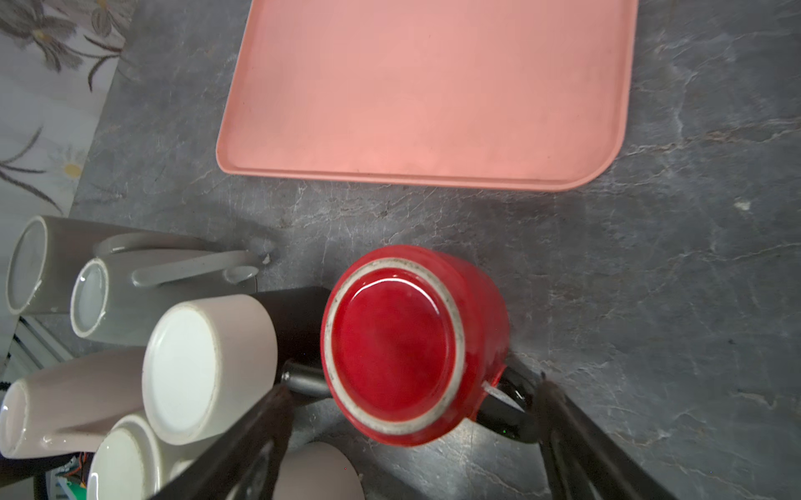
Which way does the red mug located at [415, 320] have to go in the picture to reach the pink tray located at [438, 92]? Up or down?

up

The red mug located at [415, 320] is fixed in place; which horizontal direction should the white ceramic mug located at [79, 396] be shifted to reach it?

right

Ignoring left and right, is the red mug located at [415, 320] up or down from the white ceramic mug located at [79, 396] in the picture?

up

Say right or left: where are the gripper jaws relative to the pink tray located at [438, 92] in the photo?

left

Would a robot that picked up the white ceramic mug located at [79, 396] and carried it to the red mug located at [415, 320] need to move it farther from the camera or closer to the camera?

closer

